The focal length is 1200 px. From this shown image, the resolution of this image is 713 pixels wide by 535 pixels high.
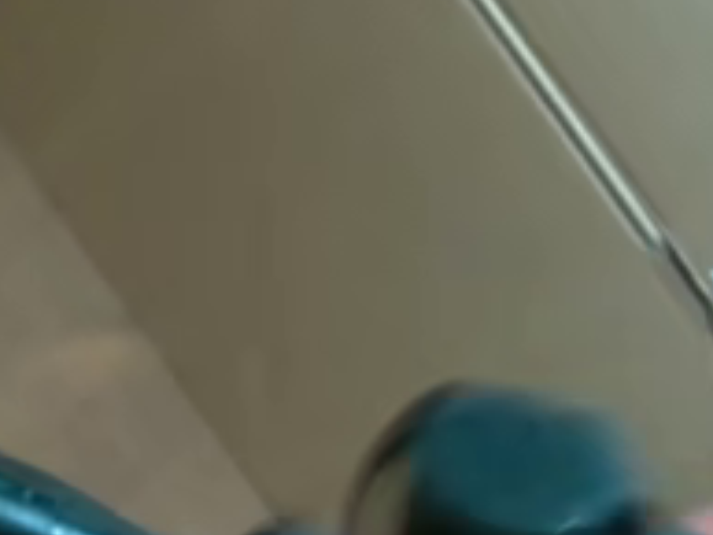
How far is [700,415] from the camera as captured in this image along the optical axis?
3.515ft

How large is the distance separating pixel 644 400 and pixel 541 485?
2.535 ft

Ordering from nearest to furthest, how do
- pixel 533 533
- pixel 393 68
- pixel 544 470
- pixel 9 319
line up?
pixel 533 533 < pixel 544 470 < pixel 9 319 < pixel 393 68

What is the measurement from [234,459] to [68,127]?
1.162 ft

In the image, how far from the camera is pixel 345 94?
1080mm

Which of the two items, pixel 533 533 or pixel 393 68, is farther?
pixel 393 68

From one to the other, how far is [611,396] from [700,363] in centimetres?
8.1

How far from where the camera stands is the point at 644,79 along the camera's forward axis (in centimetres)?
103.2

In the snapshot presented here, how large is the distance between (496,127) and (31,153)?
443mm

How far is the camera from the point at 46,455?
2.885ft

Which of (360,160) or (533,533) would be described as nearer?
(533,533)

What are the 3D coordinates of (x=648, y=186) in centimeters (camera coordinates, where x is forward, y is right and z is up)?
(104.7, 24.9, 7.0)

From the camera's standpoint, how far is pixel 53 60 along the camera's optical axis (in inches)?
44.24

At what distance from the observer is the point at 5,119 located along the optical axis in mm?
1141

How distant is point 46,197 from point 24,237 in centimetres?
9.3

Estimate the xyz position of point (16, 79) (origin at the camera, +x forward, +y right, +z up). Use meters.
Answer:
(1.133, -0.327, 0.181)

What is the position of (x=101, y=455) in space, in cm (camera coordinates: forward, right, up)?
(94.6, -20.3, -14.9)

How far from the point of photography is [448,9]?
3.450ft

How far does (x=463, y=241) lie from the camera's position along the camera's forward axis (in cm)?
108.2

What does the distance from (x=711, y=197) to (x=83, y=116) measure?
57.4 centimetres

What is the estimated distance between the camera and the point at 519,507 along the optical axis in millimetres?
324

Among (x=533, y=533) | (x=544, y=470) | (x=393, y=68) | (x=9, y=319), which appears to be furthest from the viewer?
(x=393, y=68)

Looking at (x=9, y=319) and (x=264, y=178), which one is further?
(x=264, y=178)
